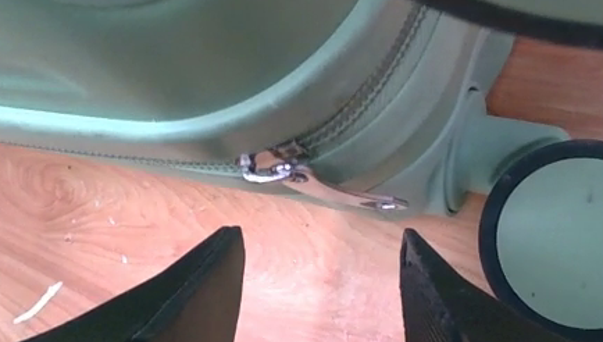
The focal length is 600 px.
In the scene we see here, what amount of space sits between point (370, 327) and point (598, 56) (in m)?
0.130

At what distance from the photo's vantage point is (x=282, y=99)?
0.385ft

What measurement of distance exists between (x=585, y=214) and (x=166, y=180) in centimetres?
18.9

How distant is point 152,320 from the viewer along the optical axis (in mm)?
88

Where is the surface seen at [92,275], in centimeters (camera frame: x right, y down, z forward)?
(-9.8, 4.9, 28.9)

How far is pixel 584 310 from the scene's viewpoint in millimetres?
153

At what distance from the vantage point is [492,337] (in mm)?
79

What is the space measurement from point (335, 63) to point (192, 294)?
0.051 metres

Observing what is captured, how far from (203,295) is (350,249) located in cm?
13.7

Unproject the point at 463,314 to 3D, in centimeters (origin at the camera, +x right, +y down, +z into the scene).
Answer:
(2.4, 2.1, 8.7)

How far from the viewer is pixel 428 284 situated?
102 millimetres

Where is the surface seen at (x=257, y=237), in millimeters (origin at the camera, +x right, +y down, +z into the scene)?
(-18, 28, 254)

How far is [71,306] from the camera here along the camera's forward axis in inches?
11.44

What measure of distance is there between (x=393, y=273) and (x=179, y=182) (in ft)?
0.367

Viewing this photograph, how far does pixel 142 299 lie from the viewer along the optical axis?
9.7 cm

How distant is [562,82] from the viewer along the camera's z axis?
21.3cm

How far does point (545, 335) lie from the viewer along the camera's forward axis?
79mm
